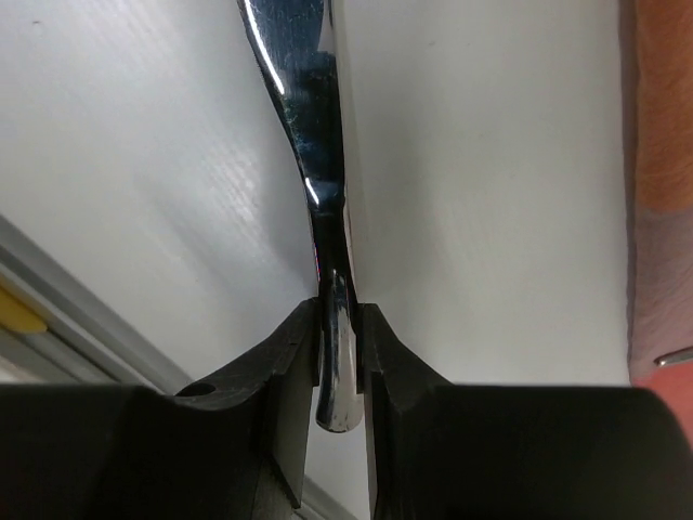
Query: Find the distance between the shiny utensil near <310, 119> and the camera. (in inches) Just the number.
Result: 4.2
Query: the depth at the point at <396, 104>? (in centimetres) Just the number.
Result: 11.4
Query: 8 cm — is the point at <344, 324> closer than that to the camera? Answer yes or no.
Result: no
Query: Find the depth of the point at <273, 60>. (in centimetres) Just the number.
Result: 10.0
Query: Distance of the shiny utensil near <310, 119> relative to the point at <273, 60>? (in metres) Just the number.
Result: 0.016
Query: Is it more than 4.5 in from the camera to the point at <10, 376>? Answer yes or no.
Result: yes
